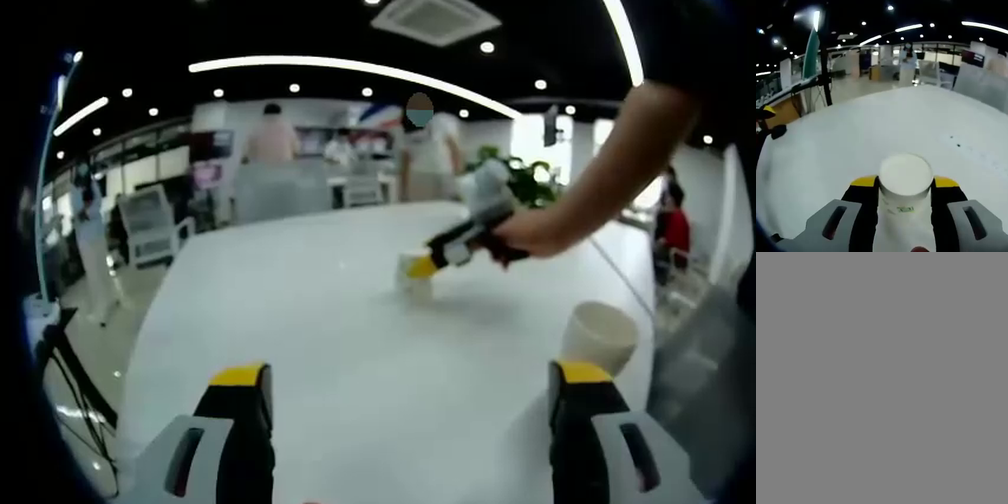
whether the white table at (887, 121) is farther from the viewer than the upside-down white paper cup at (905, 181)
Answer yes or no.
yes
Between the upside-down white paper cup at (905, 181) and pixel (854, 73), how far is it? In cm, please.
635.6
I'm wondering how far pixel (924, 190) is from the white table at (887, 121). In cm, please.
26.8
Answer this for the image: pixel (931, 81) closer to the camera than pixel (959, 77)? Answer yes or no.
no
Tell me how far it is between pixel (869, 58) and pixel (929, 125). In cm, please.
608.7
